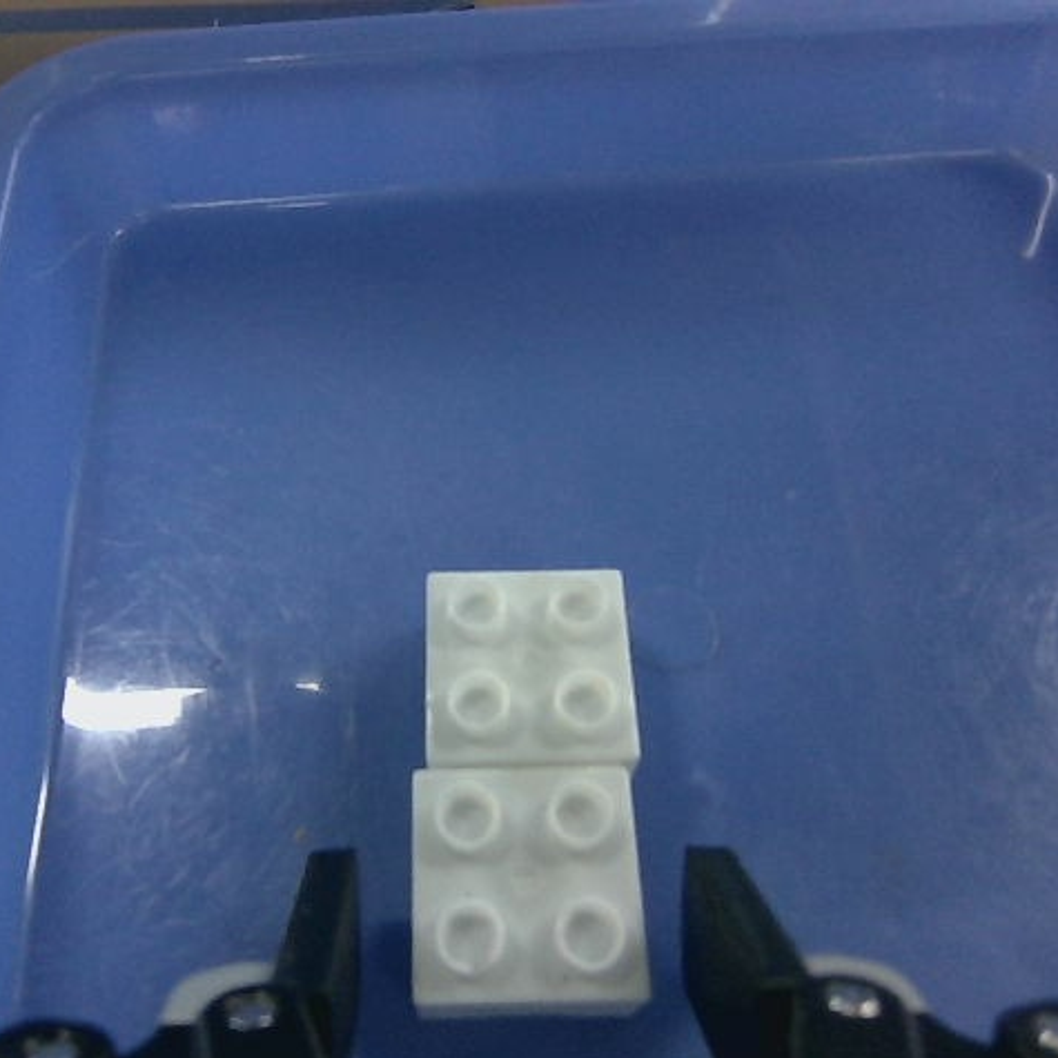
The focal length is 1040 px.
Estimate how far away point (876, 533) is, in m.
0.19
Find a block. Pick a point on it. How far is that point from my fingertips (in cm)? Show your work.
Where the fingertips would meet: pixel (519, 907), depth ≈ 16.0 cm
Block: pixel (531, 925), depth ≈ 14.2 cm
Forward = object depth − fingertip depth = 14.2 − 16.0 = -1.8 cm
Right of the fingertips ≈ 0.0 cm
Down from the fingertips ≈ -0.4 cm
Straight-line distance = √(forward² + right² + down²) = √((-1.8)² + 0.0² + (-0.4)²) = 1.8 cm
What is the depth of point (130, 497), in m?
0.20
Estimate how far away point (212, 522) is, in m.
0.20
